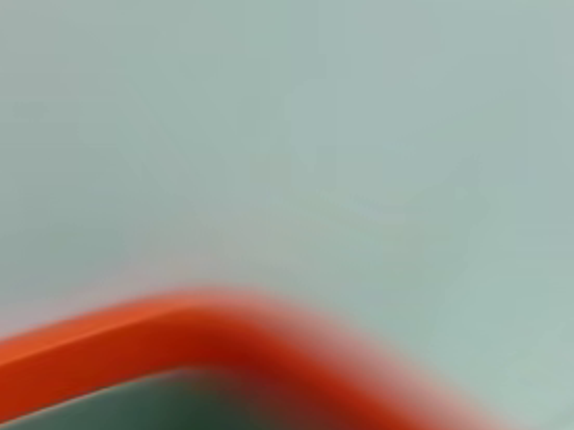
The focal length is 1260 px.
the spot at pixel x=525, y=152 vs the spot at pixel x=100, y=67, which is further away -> The spot at pixel x=525, y=152 lies farther out.
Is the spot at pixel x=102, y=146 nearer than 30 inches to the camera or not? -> yes
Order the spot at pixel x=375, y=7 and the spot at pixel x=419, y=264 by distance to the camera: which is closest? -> That's the spot at pixel x=375, y=7.
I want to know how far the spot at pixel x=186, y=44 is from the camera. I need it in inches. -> That's 14.1 inches.
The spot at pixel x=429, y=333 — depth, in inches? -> Roughly 22.6 inches.
